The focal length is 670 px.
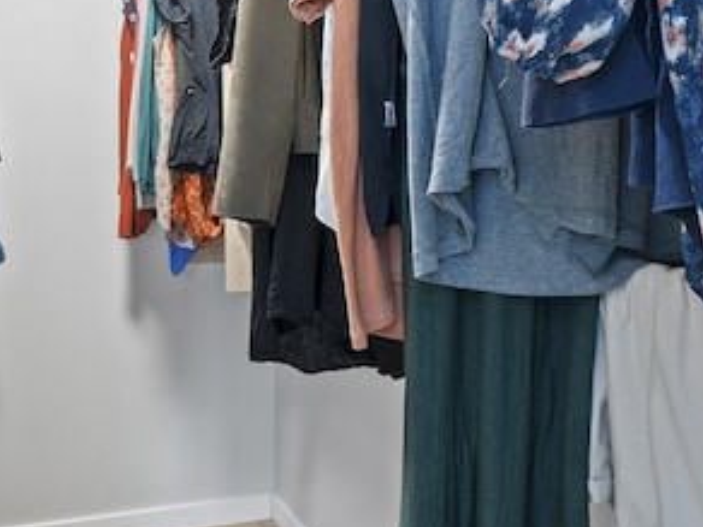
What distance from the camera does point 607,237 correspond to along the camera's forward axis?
0.80 meters

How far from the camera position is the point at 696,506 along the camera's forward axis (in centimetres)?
83

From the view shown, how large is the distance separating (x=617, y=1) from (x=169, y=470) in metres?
2.18

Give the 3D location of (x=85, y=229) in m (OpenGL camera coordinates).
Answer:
(-0.88, 0.10, -2.09)

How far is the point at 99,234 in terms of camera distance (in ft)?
6.94

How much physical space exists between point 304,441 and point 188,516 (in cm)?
51

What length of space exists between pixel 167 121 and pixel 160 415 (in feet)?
3.77

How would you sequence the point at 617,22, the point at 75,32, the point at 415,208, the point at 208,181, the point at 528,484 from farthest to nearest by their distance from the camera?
the point at 75,32 → the point at 208,181 → the point at 528,484 → the point at 415,208 → the point at 617,22

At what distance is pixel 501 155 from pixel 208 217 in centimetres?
103

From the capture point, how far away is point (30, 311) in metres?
2.04

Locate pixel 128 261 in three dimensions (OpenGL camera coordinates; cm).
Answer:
(-75, 0, -218)

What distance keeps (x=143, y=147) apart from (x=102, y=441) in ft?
3.49

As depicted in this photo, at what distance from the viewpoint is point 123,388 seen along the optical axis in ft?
7.31

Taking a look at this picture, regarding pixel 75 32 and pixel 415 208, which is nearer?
pixel 415 208

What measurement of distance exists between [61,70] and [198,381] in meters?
1.17

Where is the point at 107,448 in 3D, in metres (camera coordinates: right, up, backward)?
(-0.82, -0.62, -2.22)

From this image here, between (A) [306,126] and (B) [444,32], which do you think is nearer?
(B) [444,32]

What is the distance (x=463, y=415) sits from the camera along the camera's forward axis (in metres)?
0.88

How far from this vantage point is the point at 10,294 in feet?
6.57

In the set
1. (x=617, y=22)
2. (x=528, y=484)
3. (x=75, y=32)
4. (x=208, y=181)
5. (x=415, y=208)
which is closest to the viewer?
(x=617, y=22)

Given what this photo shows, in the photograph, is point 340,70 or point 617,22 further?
point 340,70

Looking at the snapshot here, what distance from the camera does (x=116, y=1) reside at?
2010 mm

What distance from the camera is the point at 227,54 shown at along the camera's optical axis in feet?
3.73
